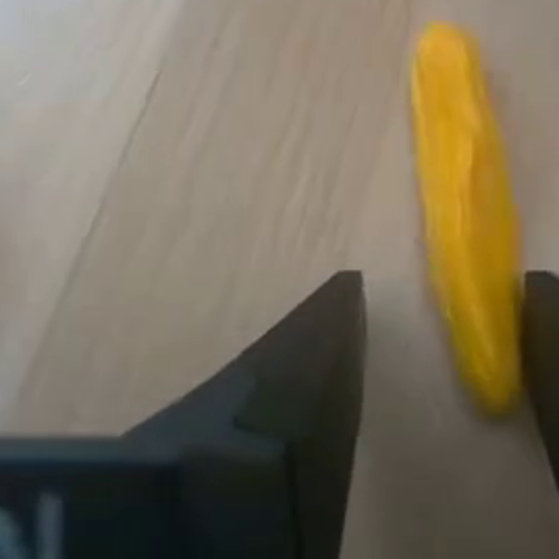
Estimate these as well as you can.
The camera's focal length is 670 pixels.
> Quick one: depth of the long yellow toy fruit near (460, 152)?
10.3cm
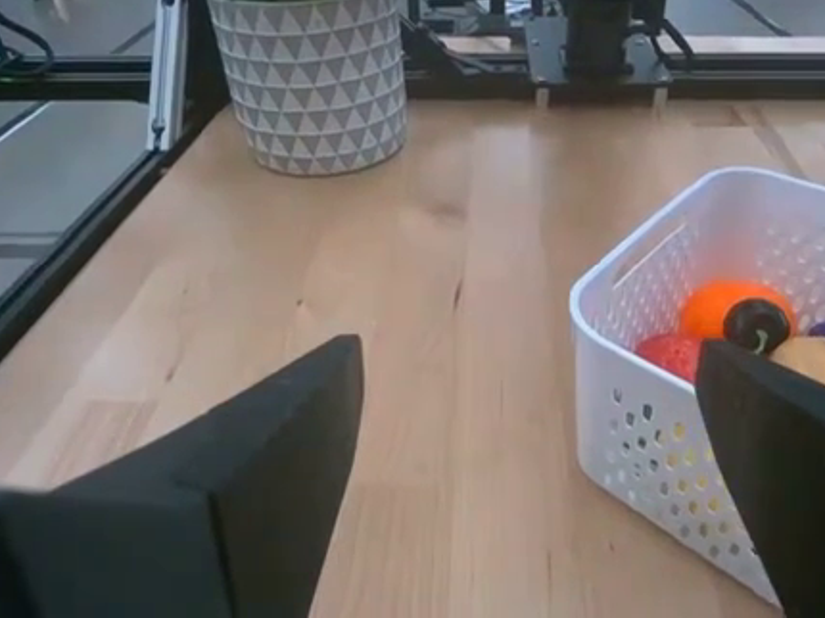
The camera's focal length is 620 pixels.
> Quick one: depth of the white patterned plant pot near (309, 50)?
41.1cm
